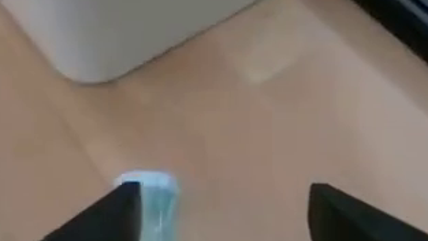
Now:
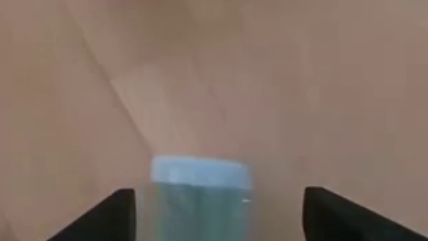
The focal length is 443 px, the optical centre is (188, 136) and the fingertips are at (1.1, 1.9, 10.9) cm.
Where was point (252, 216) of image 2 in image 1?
[181, 229]
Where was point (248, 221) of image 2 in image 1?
[179, 228]
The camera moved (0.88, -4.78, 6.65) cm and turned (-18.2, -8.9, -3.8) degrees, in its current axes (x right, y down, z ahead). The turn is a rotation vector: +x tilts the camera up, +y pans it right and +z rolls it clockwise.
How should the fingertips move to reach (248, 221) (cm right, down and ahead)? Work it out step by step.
In image 1: (179, 228)
Lens distortion: small
With the camera's turn undone = (179, 228) rotated by (18.2, 8.9, 3.8) degrees = (247, 87)
Shift in y = 87 - 221 = -134 px
Pixels from centre = 87 - 136 = -49 px
Depth = (focal length * move down - pixels from centre * move ahead) / shift = (443 * (-4.78) - (-49) * 6.65) / (-134) = (-2117.54 - (-325.85)) / (-134) = -1791.69 / (-134) = 13.4 cm
Right of the camera = (x - centre x) * depth / focal length = (248 - 188) * 13.4 / 443 = 1.8 cm
Down from the camera = (y - centre y) * depth / focal length = (221 - 136) * 13.4 / 443 = 2.6 cm
Offset = (right, down, depth) - fingertips = (1.8, 2.6, 13.4) - (1.1, 1.9, 10.9) = (0.7, 0.7, 2.5) cm
If I closed now, would that point be between the fingertips? no
